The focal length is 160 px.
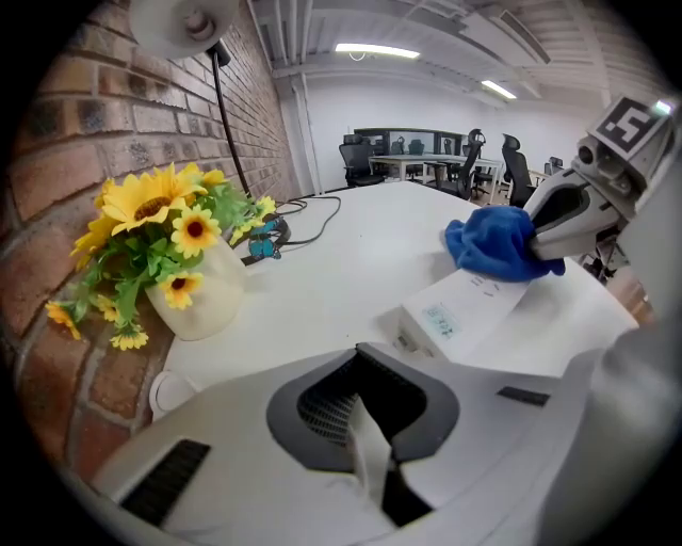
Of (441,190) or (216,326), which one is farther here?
(441,190)

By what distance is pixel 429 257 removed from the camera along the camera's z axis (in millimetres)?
194

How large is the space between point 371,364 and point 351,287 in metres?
0.092

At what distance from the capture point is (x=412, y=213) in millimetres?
309

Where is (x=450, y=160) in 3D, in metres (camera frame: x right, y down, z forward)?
(1.417, -1.586, 1.930)

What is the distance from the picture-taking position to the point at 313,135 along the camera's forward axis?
256.5 cm

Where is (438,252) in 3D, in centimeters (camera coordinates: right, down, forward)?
(11.2, -2.0, 20.1)

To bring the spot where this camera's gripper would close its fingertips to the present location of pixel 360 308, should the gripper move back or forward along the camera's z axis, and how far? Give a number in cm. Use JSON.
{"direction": "forward", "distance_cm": 3.7}

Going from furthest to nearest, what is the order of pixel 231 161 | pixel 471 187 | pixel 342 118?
pixel 342 118 > pixel 471 187 > pixel 231 161

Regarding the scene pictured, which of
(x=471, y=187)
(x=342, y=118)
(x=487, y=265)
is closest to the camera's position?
(x=487, y=265)

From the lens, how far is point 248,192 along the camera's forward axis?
314 mm

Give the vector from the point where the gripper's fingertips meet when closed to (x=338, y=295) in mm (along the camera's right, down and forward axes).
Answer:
(-25, -24, 53)

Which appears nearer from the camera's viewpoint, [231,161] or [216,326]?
[216,326]

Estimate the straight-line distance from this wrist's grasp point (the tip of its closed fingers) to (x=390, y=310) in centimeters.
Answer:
4.2

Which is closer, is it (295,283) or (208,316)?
(208,316)

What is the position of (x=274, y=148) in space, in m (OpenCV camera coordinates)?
(-0.699, -1.029, 1.128)

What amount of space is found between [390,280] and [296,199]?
0.474 metres

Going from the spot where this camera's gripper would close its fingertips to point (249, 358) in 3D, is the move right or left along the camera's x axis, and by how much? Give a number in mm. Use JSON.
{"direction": "left", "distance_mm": 98}

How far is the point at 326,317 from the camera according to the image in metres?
0.143

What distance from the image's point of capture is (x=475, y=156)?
1.232 meters

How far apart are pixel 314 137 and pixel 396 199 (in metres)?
3.341

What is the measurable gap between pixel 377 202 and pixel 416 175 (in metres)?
3.602

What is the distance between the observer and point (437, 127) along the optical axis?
9.386 feet

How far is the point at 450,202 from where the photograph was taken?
1.166 feet

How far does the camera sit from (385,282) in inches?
6.71

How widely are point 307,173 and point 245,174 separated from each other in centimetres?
300.6

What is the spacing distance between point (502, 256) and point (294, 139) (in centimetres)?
369.0
